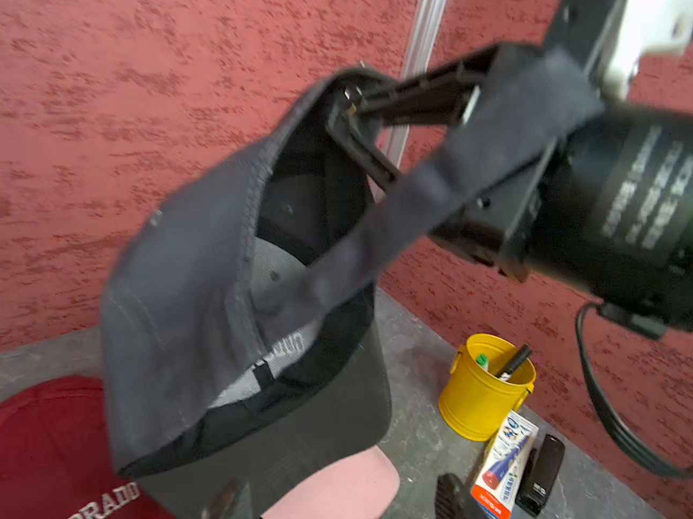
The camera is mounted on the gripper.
Prompt: Compared with the red cap at x=16, y=499, is the grey cap at x=178, y=315 further right or left in the photo?
Response: right

Prompt: With respect to the gripper's fingertips, which is farther: the yellow bucket at x=479, y=399 or the strap at x=446, y=181?
Response: the yellow bucket

Prompt: Which way, up or down in the image, would the grey cap at x=178, y=315 have to slide to end up at the red cap at x=16, y=499?
Response: down

Prompt: Seen from the camera, does the strap at x=446, y=181 have to move closer or farther to get over to the red cap at x=16, y=499?
Response: farther

Prompt: Answer farther or closer: relative to the camera, which way must the grey cap at x=178, y=315 move to reach the strap at x=446, y=181?
Response: closer

